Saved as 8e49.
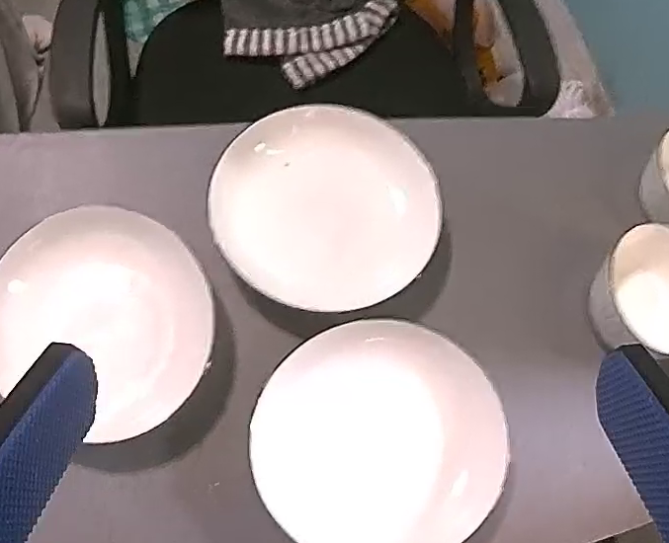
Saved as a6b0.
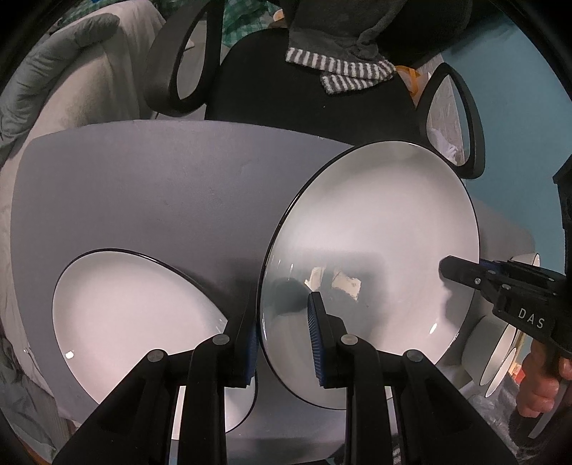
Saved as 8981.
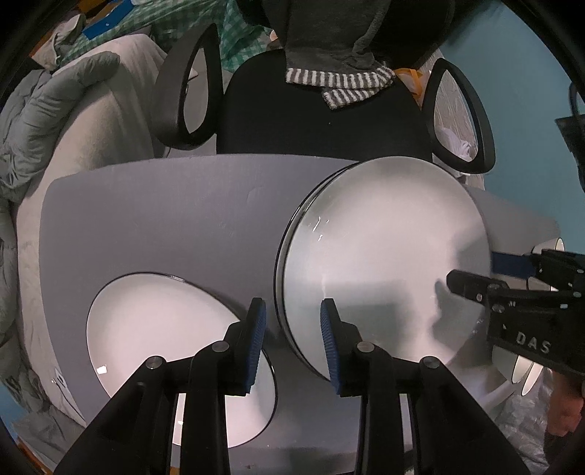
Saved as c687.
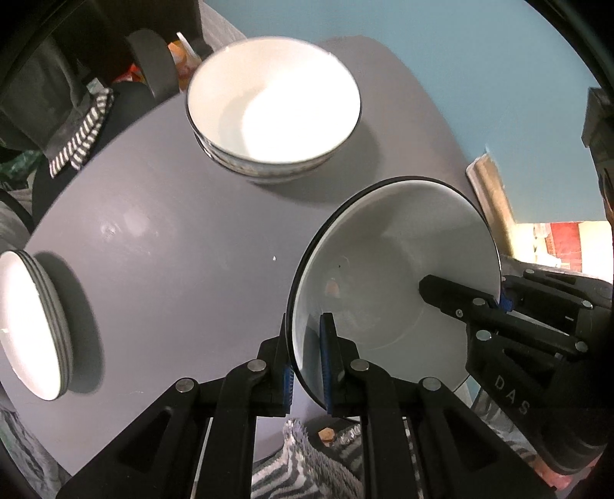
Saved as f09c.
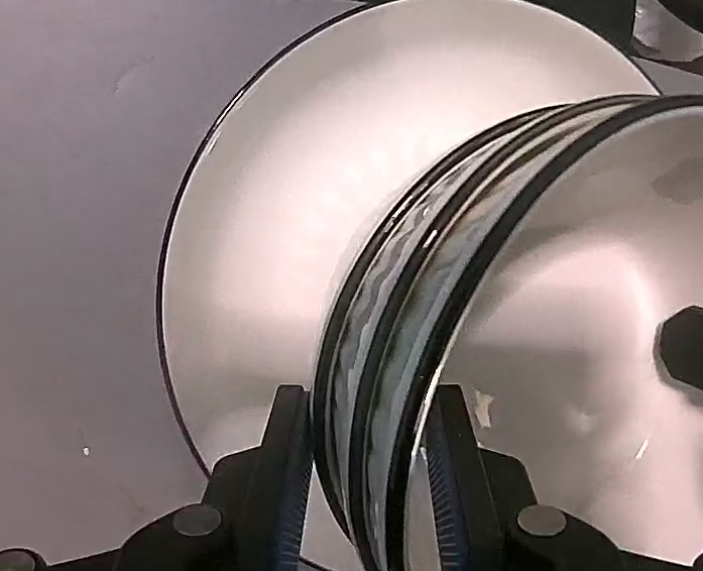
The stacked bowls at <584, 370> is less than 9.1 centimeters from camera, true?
No
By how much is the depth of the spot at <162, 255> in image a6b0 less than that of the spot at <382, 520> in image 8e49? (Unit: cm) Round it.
24 centimeters
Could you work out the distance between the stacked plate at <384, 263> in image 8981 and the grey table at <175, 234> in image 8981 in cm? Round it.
About 16 centimeters
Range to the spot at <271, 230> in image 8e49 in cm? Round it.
About 44 centimeters
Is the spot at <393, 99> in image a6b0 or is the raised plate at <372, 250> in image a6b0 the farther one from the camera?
The spot at <393, 99> in image a6b0
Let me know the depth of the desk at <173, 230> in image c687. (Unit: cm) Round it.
About 17 centimeters
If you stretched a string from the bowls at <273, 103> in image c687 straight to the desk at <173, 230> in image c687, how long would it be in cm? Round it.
About 13 centimeters
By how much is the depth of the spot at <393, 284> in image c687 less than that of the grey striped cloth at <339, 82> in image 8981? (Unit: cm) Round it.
24 centimeters
